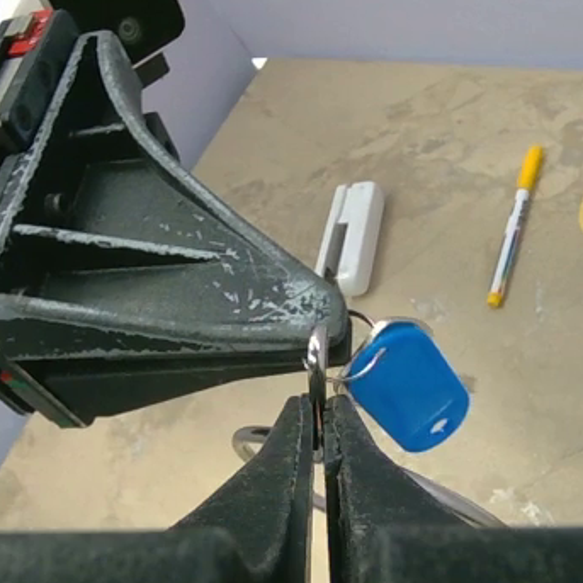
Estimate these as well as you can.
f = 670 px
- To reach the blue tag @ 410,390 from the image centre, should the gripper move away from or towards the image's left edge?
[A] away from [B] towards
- A
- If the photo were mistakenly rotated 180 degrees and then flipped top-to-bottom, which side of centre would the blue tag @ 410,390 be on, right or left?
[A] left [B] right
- A
